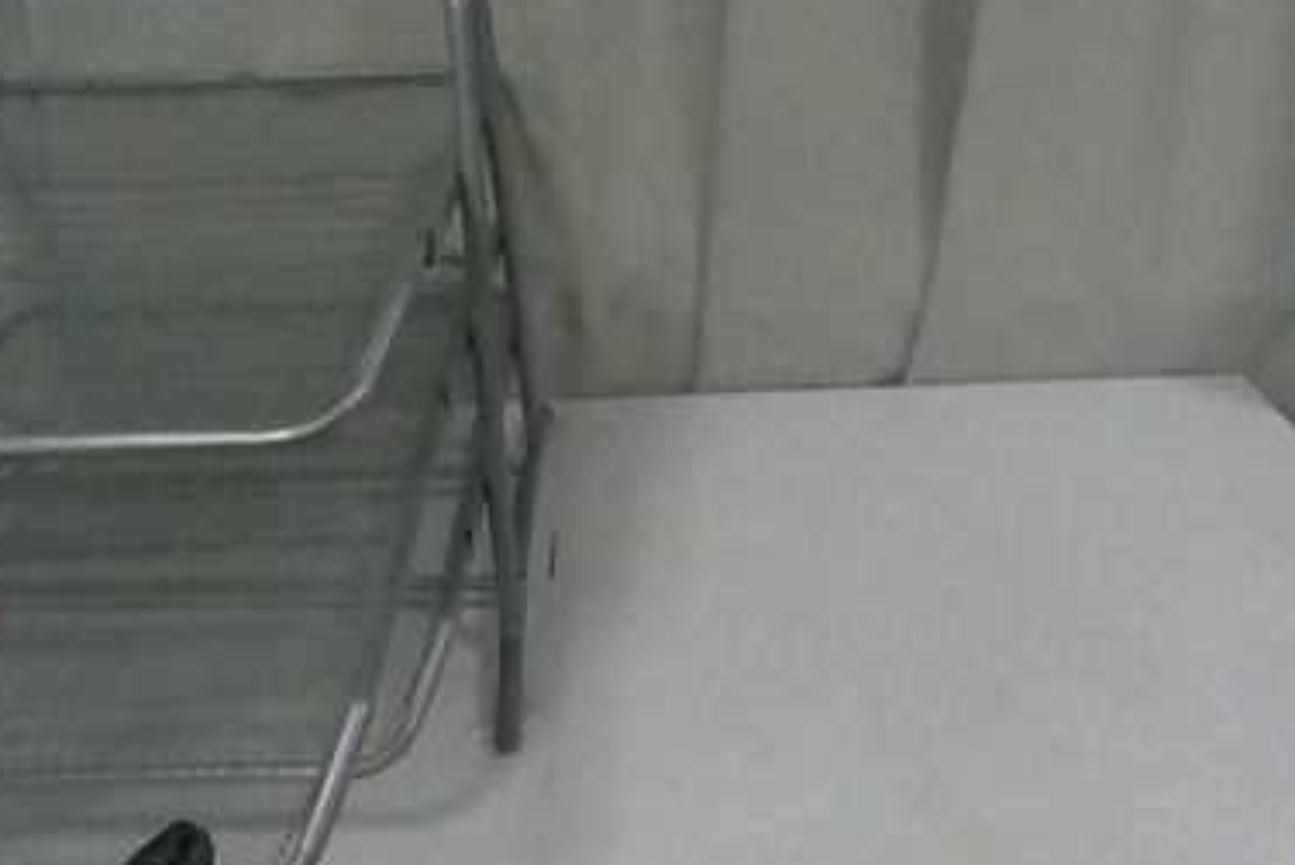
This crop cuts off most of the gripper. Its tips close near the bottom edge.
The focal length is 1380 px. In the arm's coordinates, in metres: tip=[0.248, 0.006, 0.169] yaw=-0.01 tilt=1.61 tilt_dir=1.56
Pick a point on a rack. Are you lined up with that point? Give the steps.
Rack: pixel (490, 367)
Where the gripper would land, going straight down: below the image
Gap right in the image ≈ -0.058 m
Gap up in the image ≈ 0.388 m
Image right, in the arm's axes = (cos(yaw), sin(yaw)) = (cos(-0.01), sin(-0.01)) = (1.000, -0.010)
Image up, in the arm's axes = (-sin(yaw), cos(yaw)) = (0.010, 1.000)
Move = gap right * image right + gap up * image up = -0.058 * (1.000, -0.010) + 0.388 * (0.010, 1.000) = (-0.054, 0.389) m
Target = tip + move = (0.248, 0.006) + (-0.054, 0.389) = (0.194, 0.395) m
Distance to move = sqrt((-0.054)^2 + 0.389^2) = 0.393 m
Lined up (within 0.02 m)? 0.393 >= 0.02, so no
